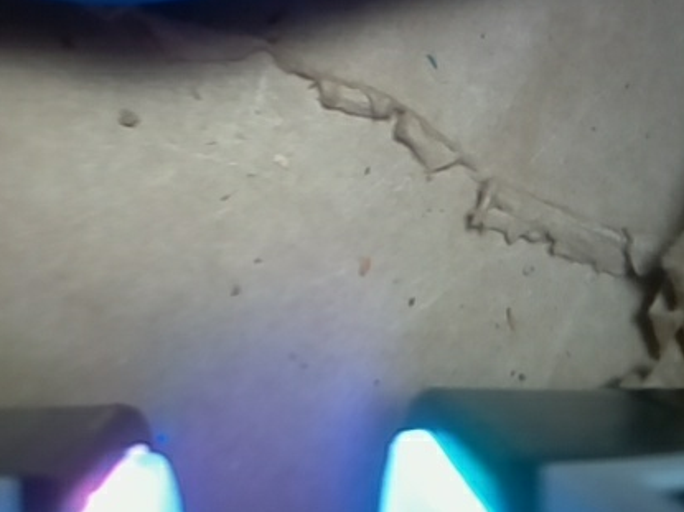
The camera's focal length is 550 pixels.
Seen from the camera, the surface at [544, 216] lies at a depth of 7.4 cm.
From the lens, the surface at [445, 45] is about 7.3 cm away.
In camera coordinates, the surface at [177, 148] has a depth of 6.5 cm.
